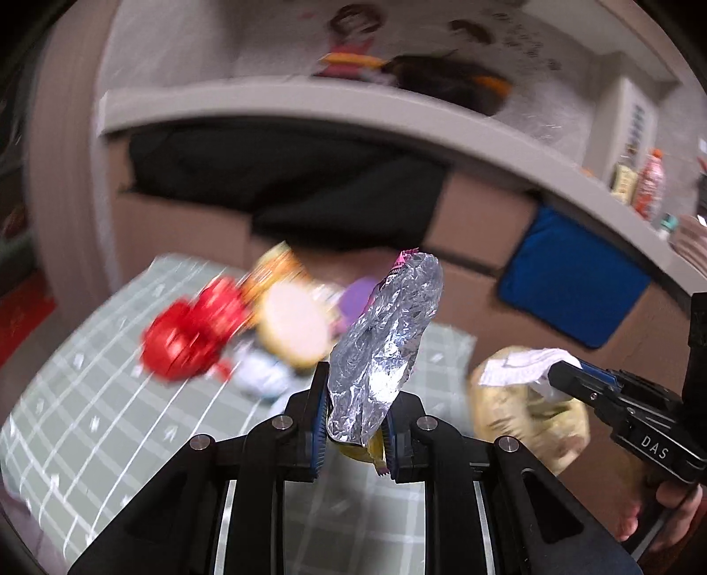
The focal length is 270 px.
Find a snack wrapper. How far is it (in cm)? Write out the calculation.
Location: (384, 354)
Edges: (349, 328), (413, 367)
Size in pixels = sqrt((413 - 349)^2 + (367 - 328)^2) = 75 px
Physical size: about 2.9 cm
Depth = focal length * physical size / size in pixels = 270 * 2.9 / 75 = 10.4 cm
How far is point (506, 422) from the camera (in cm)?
28.6
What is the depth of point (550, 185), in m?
0.30
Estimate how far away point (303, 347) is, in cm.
28.8
